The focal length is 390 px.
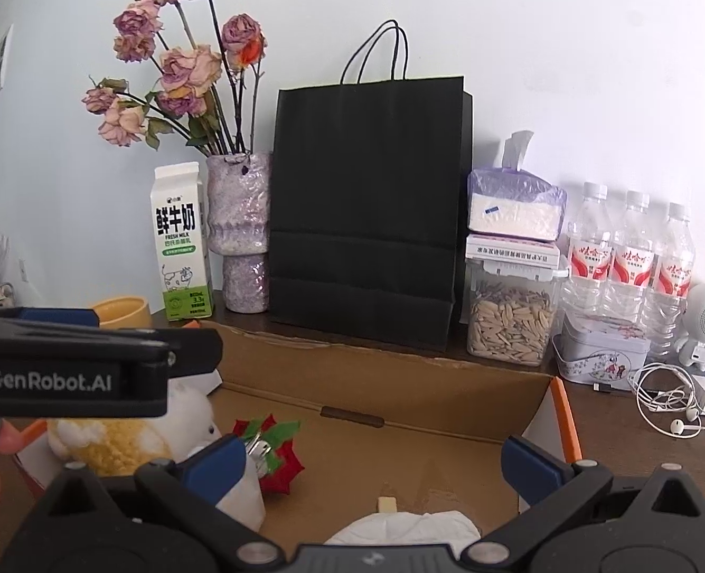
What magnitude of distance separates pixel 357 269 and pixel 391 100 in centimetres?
21.6

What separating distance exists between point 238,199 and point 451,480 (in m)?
0.447

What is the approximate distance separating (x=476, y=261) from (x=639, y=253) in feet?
0.746

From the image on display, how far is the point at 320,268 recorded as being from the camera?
20.40 inches

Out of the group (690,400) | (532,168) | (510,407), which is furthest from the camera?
(532,168)

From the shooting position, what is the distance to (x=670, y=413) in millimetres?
309

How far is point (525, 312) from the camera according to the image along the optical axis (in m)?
0.415

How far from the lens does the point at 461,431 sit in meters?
0.303

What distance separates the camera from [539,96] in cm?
44.6

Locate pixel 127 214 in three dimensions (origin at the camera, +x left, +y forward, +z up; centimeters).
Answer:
(52.9, 80.9, 18.7)

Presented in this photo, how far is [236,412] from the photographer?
340 millimetres

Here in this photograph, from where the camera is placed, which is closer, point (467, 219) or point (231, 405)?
point (231, 405)

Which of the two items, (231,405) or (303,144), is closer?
(231,405)

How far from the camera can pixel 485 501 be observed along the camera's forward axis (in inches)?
9.14

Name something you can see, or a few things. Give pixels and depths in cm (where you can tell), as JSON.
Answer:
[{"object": "brown worktop", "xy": [691, 466]}, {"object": "open cardboard box", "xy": [427, 429], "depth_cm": 31.3}, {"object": "tangled white earphones", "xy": [675, 408], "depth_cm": 30.9}, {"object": "red artificial flower", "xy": [274, 456], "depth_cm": 23.8}, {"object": "small pale scrap", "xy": [387, 504], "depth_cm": 20.9}]

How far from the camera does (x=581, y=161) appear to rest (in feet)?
1.464

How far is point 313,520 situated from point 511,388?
6.94 inches

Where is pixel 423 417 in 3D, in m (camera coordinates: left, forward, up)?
(-0.059, 0.312, -0.109)
